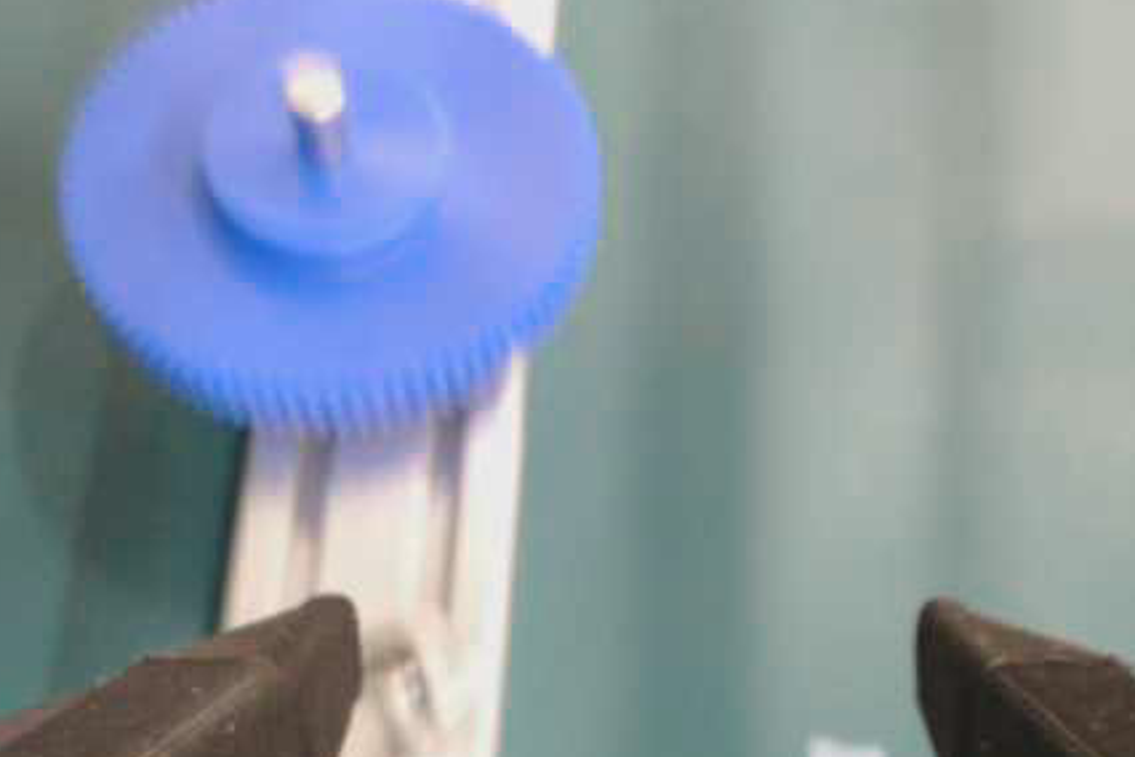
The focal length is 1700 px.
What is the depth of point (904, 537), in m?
0.417
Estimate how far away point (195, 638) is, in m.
0.392
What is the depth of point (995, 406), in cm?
43.5
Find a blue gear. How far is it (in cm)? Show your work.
Pixel: (347, 302)
Edges: (62, 160), (593, 249)
Span in the image = √((593 - 62)² + (249 - 160)²) = 538 px
True span ≈ 11.9 cm
Depth = focal length · true span / span in the image = 1700 · 11.9 / 538 = 37.6 cm
